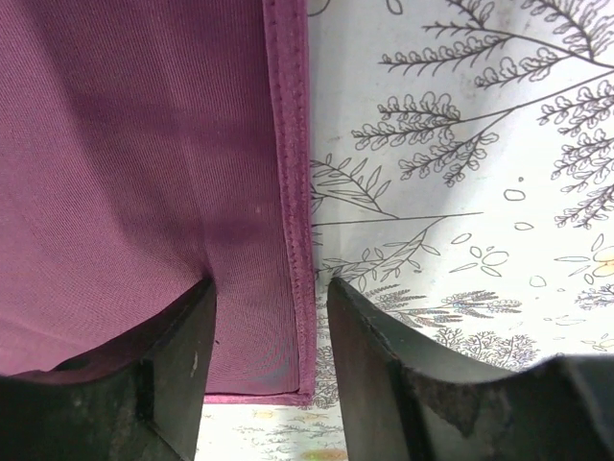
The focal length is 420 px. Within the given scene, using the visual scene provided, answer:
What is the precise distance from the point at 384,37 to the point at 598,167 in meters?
0.072

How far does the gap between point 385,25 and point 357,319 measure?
6.5 cm

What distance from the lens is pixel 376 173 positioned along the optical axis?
0.371ft

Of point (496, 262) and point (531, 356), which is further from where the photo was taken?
point (531, 356)

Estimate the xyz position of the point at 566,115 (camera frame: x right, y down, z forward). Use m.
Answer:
(0.061, -0.027, 0.103)

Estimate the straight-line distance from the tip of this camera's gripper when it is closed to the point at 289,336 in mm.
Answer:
37

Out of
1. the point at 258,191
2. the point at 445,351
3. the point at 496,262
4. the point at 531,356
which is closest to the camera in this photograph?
the point at 445,351

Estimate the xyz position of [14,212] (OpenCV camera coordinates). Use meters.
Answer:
(-0.087, -0.005, 0.116)

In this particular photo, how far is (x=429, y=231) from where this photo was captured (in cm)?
13.2

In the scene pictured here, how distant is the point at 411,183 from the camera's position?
117 mm

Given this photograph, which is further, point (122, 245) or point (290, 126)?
point (122, 245)

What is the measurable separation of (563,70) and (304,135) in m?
0.058

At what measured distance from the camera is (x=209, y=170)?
0.109 meters

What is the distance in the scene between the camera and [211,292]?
13.7 cm

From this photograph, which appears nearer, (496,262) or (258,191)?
(258,191)

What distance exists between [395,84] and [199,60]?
1.70 inches

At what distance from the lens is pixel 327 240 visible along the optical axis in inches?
5.22

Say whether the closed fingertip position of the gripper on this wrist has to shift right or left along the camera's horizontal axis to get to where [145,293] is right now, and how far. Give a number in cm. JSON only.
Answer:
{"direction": "left", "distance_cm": 4.7}

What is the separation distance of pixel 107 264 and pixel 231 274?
4.2 cm

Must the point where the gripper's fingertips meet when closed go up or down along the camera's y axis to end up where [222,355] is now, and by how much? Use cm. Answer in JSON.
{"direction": "down", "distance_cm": 3.7}

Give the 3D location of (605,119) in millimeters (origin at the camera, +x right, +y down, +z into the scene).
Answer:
(71, -26, 104)

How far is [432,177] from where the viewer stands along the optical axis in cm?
11.5

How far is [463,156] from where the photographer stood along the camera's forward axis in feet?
0.362

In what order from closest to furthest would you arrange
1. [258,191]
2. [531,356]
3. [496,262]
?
[258,191] → [496,262] → [531,356]

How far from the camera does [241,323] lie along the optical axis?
16.7 cm

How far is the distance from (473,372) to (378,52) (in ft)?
0.211

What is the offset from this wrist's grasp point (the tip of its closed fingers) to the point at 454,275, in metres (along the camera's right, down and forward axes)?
(0.064, -0.004, 0.001)
